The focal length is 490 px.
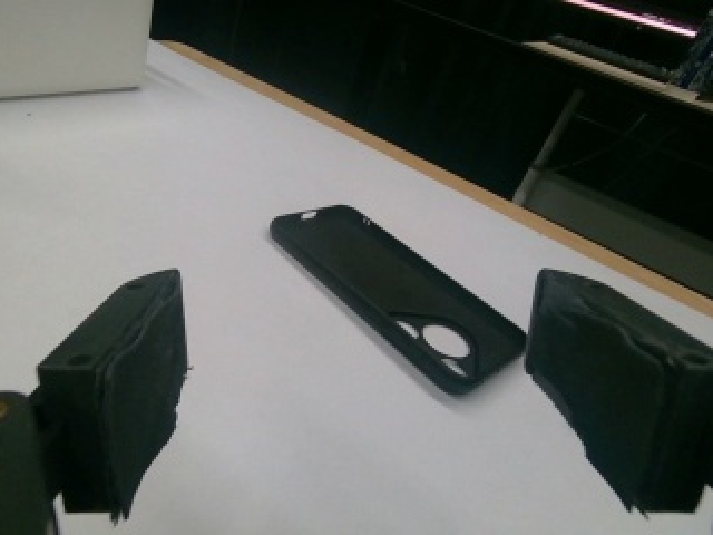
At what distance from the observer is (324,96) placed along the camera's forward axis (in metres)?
1.67

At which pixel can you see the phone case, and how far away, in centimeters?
[395, 295], 30.2 centimeters

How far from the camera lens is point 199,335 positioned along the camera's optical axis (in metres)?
0.23

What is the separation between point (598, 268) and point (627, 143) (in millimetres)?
1554

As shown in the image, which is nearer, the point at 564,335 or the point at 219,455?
the point at 564,335

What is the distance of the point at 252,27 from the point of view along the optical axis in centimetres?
148.0

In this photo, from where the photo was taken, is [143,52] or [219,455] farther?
[143,52]

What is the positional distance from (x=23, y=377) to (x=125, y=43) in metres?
0.35

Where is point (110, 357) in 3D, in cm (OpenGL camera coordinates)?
(-3.3, -1.2, -6.3)

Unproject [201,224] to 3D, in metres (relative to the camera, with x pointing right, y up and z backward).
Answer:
(-0.100, 0.028, -0.304)

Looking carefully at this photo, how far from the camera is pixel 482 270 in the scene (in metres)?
0.36

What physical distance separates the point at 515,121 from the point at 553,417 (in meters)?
1.69

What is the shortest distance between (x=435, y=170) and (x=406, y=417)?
402 millimetres

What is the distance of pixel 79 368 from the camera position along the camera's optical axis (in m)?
0.06

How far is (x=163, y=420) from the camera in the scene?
81 millimetres

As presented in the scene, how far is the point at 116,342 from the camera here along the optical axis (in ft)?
0.22

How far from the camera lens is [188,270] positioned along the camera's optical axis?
263 mm

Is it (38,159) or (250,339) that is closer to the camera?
(250,339)
